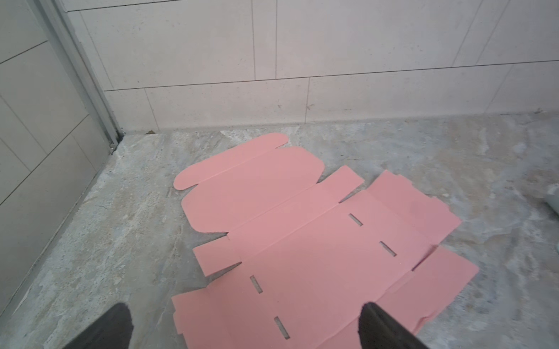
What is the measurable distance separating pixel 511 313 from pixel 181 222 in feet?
1.148

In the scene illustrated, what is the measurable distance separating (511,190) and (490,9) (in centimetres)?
25.2

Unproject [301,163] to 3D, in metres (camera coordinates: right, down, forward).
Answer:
(0.032, -0.015, 0.385)

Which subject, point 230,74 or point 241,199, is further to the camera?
point 230,74

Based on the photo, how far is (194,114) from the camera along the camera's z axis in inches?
18.31

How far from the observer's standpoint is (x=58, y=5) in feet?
1.065

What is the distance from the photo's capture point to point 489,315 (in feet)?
0.813

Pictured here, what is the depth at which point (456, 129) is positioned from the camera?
1.493 feet

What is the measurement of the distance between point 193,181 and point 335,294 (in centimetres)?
23.7

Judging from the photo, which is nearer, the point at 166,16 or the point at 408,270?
the point at 408,270

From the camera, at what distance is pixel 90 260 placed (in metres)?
0.258

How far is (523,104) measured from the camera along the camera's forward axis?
0.512 meters

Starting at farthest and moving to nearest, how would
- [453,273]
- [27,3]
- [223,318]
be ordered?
[27,3] > [453,273] > [223,318]

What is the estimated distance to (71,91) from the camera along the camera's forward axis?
37.6 centimetres

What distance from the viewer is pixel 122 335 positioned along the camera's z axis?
78mm

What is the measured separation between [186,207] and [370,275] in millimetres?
238

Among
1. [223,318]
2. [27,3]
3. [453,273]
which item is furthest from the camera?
[27,3]

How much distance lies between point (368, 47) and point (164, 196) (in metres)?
0.397

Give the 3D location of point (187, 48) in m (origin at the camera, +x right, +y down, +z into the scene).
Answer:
(-0.157, -0.200, 0.389)

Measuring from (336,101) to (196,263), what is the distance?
0.370 meters

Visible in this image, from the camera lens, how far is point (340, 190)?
0.343 meters

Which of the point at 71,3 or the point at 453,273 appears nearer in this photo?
the point at 453,273

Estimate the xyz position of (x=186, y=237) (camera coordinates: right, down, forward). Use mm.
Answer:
(-118, 75, 286)
